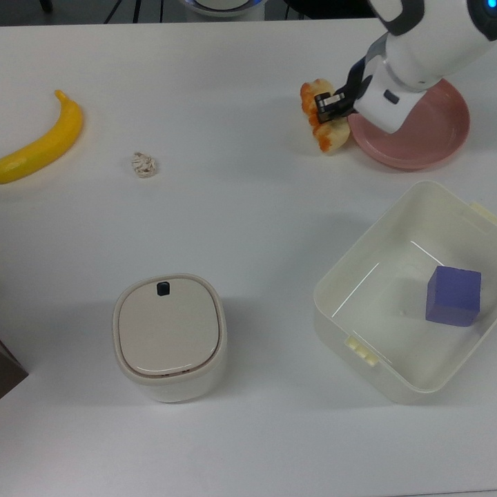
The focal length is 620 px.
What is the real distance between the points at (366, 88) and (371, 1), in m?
0.099
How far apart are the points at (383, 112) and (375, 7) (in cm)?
12.2
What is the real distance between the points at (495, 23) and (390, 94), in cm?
14.8
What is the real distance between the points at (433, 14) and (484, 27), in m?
0.056
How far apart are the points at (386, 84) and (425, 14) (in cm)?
10.3
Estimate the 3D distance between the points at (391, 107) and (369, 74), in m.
0.049
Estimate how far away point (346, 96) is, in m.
0.842
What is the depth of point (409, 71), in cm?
73.2
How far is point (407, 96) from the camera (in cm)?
76.4
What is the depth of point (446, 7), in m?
0.649
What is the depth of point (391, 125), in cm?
76.5
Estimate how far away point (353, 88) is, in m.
0.825
